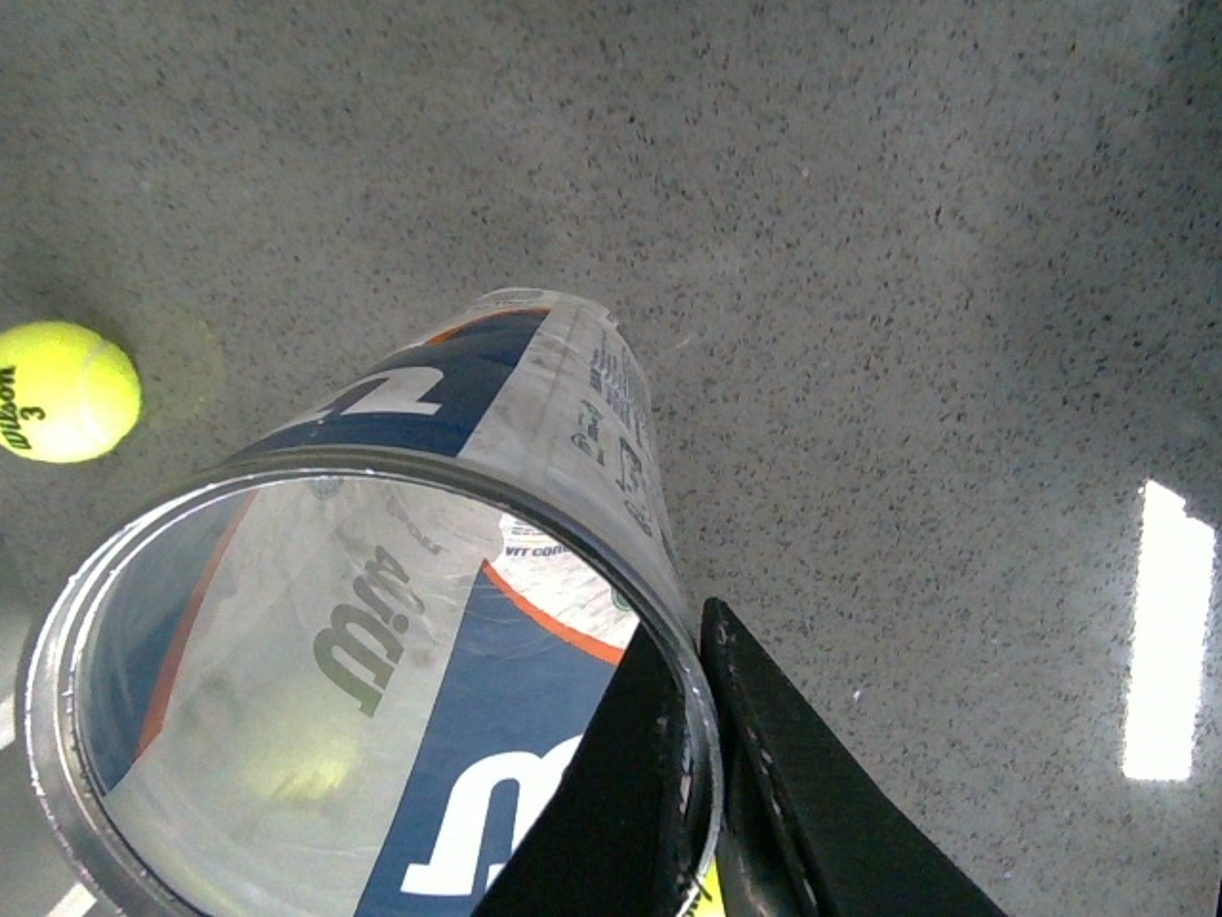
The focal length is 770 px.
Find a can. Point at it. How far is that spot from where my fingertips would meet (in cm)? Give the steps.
Where the fingertips would meet: pixel (677, 630), depth ≈ 10.2 cm
Can: pixel (302, 673), depth ≈ 11.7 cm
Ahead = object depth - fingertip depth = 11.7 - 10.2 = 1.5 cm
Right of the fingertips ≈ -5.6 cm
Down from the fingertips ≈ 1.0 cm
Distance = √(ahead² + right² + down²) = √(1.5² + (-5.6)² + 1.0²) = 5.9 cm
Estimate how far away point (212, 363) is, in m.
0.38
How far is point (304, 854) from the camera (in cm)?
9.7
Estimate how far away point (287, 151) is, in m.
0.34
